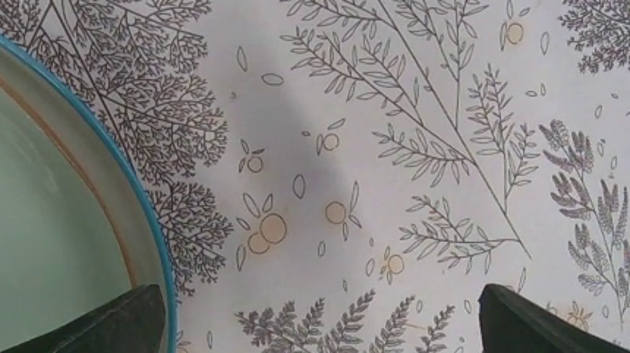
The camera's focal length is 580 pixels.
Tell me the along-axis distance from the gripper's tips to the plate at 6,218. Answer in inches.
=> 1.0 inches
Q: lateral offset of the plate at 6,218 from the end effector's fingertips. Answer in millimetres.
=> 90 millimetres to the left
